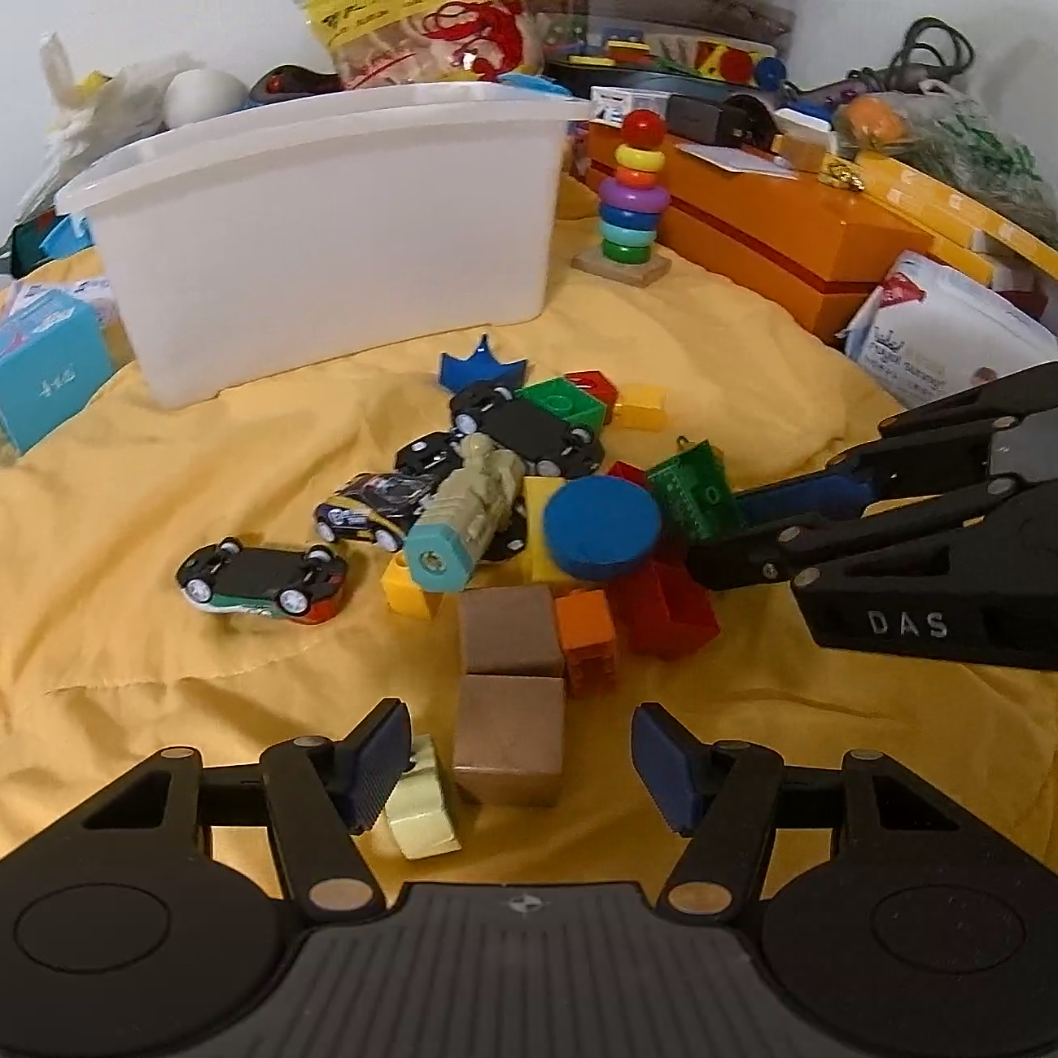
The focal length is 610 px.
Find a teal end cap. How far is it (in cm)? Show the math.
Position in the image: (443, 557)
Endpoints: (405, 557), (471, 557)
Size in the image = 471 - 405 = 66 px
Real size: about 2.1 cm
Distance = focal length * real size / size in the image = 610 * 2.1 / 66 = 19.4 cm
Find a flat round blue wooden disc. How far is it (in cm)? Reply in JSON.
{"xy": [601, 526], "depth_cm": 19.4}
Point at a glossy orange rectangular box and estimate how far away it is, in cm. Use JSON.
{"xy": [789, 219], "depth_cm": 33.6}
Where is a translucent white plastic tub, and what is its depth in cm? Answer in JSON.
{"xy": [324, 245], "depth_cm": 25.9}
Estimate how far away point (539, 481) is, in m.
0.22
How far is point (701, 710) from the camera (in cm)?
19.0
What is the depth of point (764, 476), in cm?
26.1
